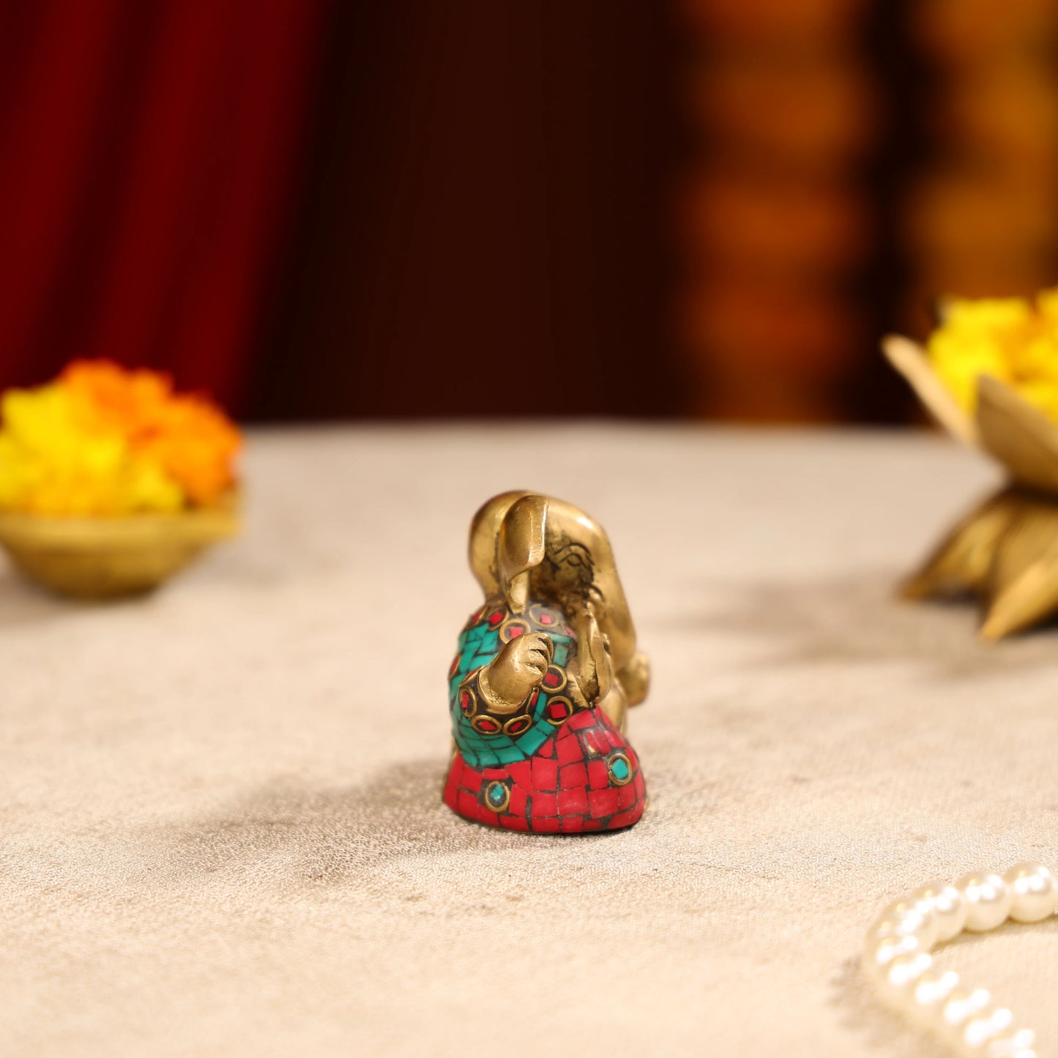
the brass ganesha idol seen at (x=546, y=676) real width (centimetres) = 4.0
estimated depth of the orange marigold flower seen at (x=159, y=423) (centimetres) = 64.6
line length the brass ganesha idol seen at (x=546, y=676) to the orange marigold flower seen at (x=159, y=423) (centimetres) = 23.6
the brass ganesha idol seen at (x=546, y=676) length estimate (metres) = 0.069
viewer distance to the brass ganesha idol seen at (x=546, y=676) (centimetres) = 44.7
